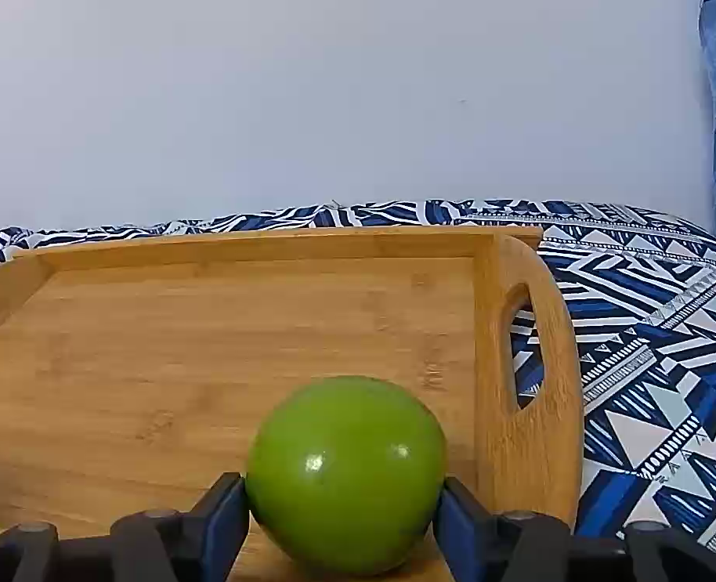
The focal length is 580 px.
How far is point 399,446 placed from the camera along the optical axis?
0.126 m

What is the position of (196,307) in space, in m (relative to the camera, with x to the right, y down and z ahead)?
(-0.091, 0.008, 0.321)

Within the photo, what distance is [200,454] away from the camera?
217 millimetres

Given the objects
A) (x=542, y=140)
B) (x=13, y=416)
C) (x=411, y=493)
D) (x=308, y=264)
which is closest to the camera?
(x=411, y=493)

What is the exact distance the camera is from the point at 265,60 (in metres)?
0.491

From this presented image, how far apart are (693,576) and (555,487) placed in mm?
91

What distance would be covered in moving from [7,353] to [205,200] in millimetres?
290

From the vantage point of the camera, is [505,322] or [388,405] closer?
[388,405]

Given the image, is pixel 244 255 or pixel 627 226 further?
pixel 627 226

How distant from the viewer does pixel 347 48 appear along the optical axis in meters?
0.482

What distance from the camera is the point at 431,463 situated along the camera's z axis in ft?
0.420

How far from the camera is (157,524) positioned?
90mm

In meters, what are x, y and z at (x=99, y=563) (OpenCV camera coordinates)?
(-0.041, 0.042, 0.078)

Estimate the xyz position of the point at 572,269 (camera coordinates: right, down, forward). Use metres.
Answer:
(0.136, -0.016, 0.357)

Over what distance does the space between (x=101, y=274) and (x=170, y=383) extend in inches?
6.22

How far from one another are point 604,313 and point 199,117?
39.4cm

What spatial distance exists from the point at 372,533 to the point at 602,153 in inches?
19.28

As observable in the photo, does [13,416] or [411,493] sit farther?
[13,416]

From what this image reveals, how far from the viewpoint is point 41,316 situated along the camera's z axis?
0.335 metres

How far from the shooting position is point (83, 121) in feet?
1.707

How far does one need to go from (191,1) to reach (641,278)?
428mm

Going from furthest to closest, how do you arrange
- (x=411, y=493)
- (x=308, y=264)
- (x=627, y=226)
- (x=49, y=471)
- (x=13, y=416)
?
1. (x=627, y=226)
2. (x=308, y=264)
3. (x=13, y=416)
4. (x=49, y=471)
5. (x=411, y=493)

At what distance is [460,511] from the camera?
11.2 centimetres
